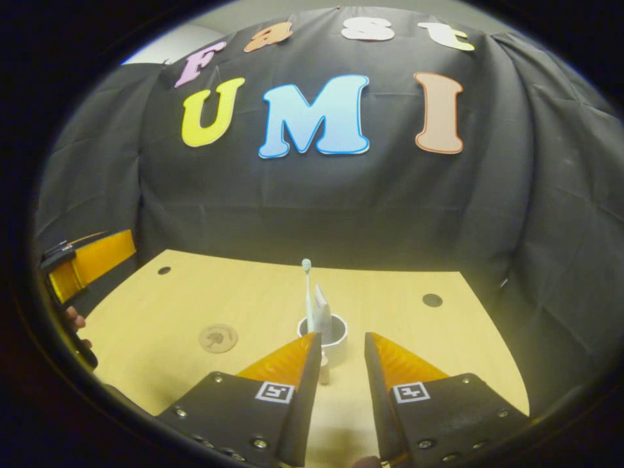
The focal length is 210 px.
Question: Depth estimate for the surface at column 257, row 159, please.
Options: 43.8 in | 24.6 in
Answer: 24.6 in

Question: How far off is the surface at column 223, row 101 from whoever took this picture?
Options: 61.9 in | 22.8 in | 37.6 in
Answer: 22.8 in

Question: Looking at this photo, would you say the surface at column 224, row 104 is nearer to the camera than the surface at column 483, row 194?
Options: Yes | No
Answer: No

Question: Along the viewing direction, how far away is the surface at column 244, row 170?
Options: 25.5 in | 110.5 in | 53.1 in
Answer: 25.5 in

